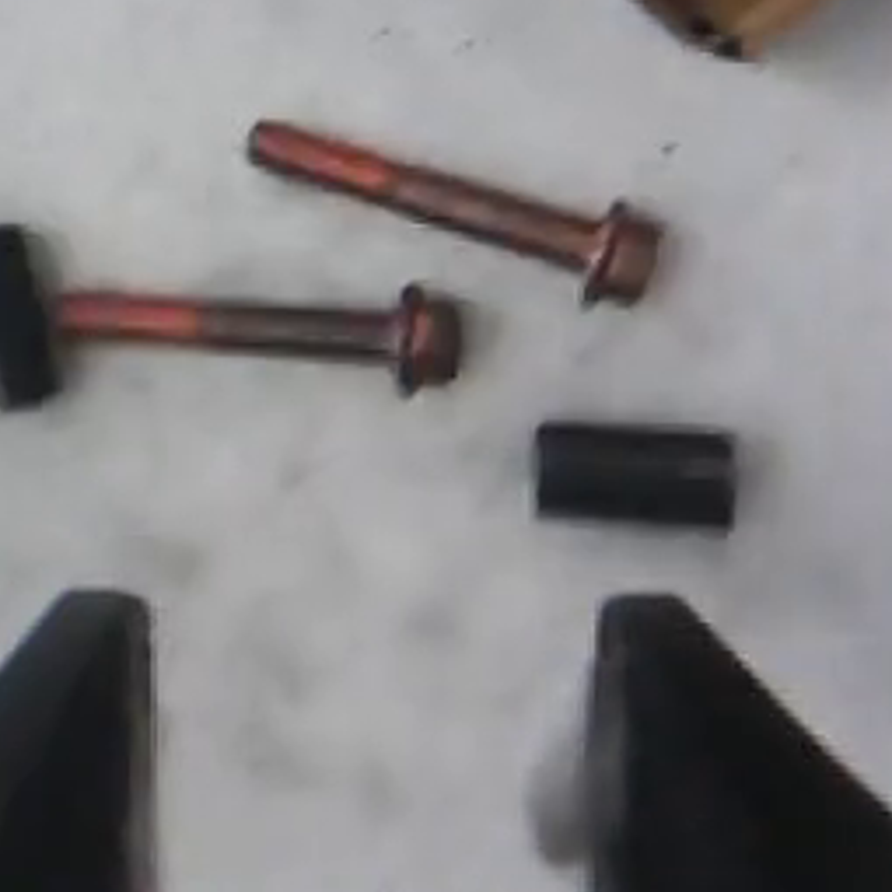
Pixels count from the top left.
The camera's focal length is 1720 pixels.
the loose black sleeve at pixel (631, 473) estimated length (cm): 3.3
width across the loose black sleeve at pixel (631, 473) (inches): 0.7
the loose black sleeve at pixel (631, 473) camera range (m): 0.291
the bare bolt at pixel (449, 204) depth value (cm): 29.8
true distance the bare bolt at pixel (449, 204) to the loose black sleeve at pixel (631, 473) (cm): 5.5
